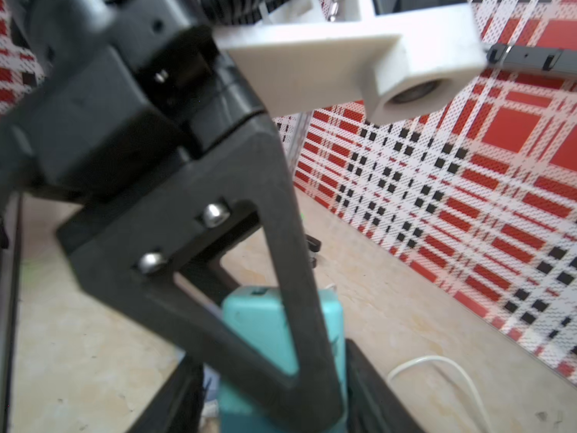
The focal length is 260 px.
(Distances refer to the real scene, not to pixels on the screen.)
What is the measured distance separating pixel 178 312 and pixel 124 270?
17 mm

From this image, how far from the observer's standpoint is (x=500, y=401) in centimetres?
39.4

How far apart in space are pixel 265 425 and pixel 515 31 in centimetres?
75.1

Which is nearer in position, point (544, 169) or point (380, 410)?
point (380, 410)

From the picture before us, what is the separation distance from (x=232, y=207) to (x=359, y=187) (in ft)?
2.58

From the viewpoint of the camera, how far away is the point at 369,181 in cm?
78.9

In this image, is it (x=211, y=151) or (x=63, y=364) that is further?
(x=63, y=364)

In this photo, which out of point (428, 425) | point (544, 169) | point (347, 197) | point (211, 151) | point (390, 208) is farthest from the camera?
point (347, 197)

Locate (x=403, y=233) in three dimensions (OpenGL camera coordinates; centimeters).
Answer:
(31.3, -4.4, -73.6)

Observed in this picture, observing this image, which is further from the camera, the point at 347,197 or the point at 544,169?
the point at 347,197

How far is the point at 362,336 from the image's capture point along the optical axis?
41.1 centimetres

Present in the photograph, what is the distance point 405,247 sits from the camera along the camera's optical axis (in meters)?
0.74

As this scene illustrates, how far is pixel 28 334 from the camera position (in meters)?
0.25

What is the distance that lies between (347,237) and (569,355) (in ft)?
1.51

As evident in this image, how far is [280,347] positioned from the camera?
0.08m

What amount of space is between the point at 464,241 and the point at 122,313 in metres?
0.73

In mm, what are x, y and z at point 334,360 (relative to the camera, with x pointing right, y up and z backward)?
(13, -38, -75)

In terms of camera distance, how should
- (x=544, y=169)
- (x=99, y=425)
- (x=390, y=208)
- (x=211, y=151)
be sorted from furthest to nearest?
1. (x=390, y=208)
2. (x=544, y=169)
3. (x=99, y=425)
4. (x=211, y=151)

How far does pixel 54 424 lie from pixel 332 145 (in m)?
0.83

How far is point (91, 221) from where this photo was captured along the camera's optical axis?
63mm

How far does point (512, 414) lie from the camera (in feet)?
1.25

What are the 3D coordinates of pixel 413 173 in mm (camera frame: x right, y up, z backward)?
(324, 106, -699)

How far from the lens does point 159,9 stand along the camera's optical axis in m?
0.05
